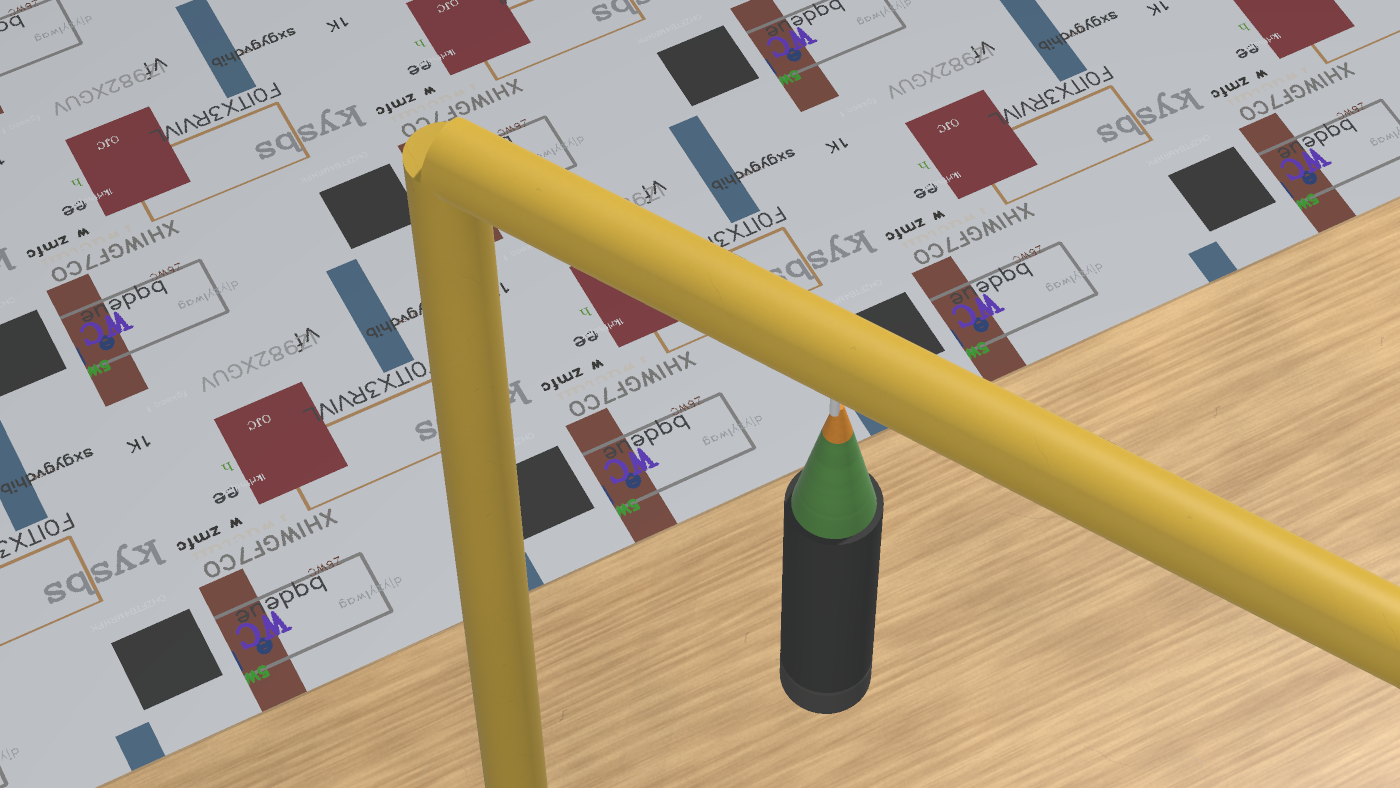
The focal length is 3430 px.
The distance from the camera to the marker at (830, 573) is 0.5 metres.
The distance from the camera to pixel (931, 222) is 2.1 metres.
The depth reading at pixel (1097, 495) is 0.5 metres.
